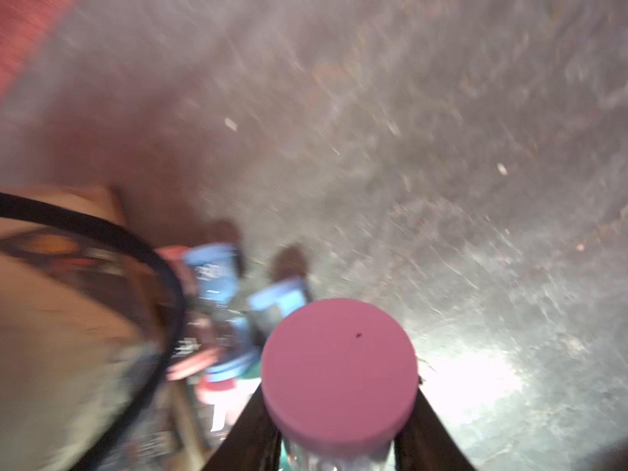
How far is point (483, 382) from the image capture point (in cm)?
17.6

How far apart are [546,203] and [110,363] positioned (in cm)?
29.3

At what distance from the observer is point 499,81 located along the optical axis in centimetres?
17.2

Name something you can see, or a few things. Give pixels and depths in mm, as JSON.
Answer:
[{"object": "hourglass", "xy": [338, 367], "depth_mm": 73}]

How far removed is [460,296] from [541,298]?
48 millimetres

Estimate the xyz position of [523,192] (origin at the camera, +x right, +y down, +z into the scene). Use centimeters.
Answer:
(14.1, -2.7, 16.6)

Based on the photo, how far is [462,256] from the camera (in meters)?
0.18

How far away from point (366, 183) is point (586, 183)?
0.461 ft

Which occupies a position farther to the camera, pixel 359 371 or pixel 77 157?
pixel 77 157

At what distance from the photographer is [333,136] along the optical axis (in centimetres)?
22.0

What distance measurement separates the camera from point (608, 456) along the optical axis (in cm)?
14.9

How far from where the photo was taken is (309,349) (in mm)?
78

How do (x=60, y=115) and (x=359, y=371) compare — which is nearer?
(x=359, y=371)

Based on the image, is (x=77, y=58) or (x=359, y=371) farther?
(x=77, y=58)

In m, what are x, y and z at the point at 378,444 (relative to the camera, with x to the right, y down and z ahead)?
(0.016, 0.047, 0.064)

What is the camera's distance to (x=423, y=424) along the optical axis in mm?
66

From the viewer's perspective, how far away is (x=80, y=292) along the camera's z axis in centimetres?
19.2
